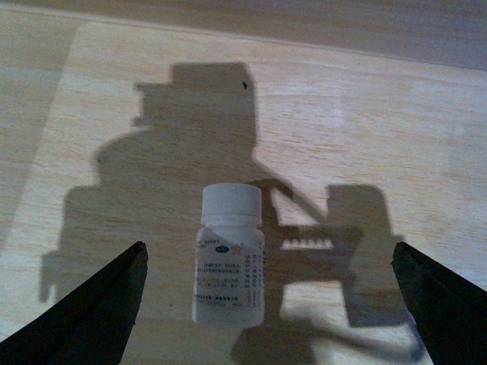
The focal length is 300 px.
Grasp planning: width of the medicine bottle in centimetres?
Roughly 2.8 cm

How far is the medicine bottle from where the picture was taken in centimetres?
Roughly 11.6 cm

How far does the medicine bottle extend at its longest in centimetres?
Roughly 5.5 cm

